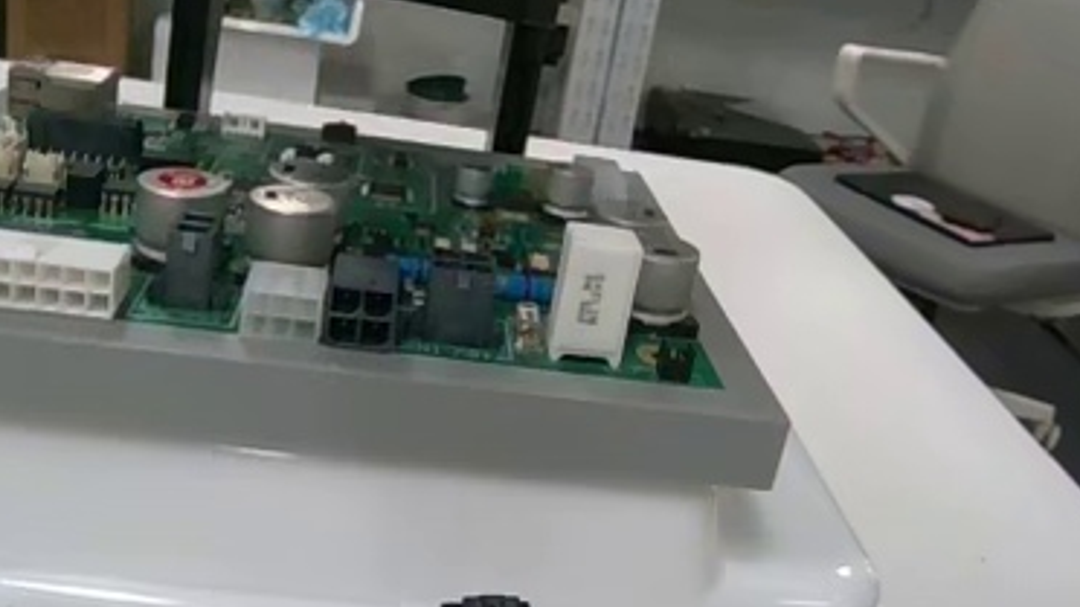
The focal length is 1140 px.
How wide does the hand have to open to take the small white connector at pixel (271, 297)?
0.6 in.
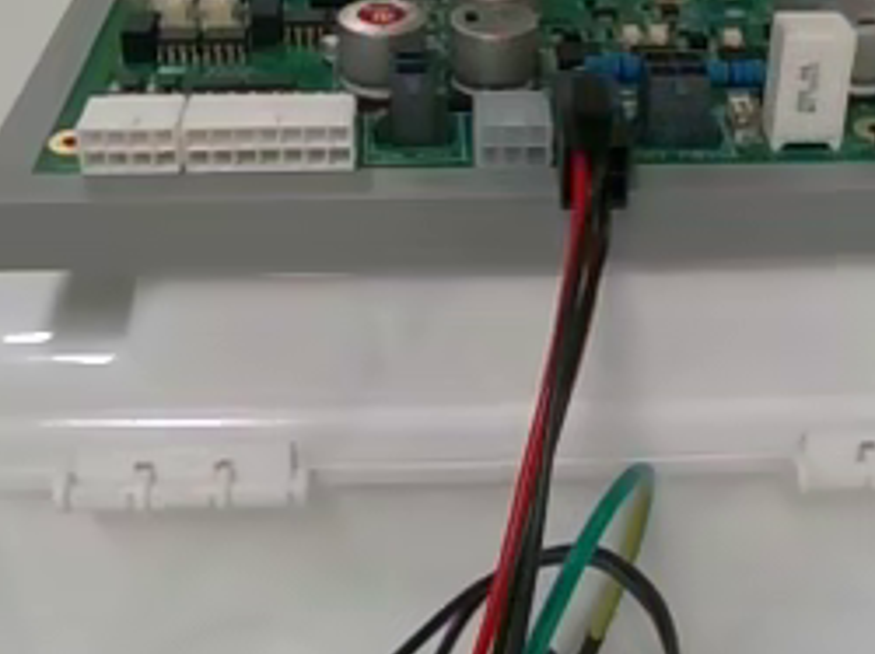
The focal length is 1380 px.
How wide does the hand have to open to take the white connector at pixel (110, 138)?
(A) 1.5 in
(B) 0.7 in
B
